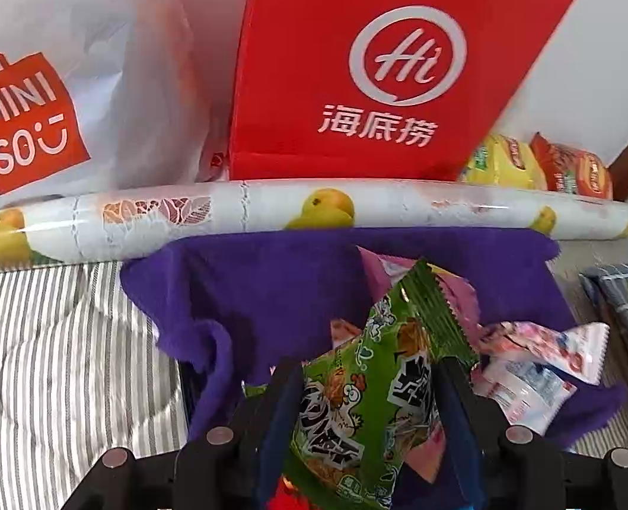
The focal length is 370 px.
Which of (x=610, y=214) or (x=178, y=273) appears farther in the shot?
(x=610, y=214)

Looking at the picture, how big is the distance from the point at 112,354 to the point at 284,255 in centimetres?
14.3

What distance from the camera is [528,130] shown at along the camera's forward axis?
17.41 inches

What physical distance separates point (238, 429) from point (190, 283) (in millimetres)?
156

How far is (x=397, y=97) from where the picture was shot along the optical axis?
9.81 inches

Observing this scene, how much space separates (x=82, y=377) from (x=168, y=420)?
2.70 inches

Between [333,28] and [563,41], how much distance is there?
1.095ft

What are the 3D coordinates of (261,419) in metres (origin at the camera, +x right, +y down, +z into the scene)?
(-0.014, 0.041, 0.084)

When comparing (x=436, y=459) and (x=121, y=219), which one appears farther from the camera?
(x=121, y=219)

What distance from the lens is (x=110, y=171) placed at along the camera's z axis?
0.22 m

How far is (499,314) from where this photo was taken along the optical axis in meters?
0.29

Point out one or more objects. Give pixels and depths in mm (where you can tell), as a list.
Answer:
- green snack packet (369, 413): 105 mm
- white Miniso bag (37, 57)
- purple cloth (280, 289): 263 mm
- red paper bag (375, 40): 207 mm

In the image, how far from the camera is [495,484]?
0.194ft

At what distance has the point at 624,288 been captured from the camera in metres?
0.32

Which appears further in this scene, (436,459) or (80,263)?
(80,263)

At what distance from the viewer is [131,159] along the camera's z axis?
0.730 feet

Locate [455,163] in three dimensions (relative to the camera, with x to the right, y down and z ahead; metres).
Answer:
(0.131, -0.088, 0.319)

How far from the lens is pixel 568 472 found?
0.06 m
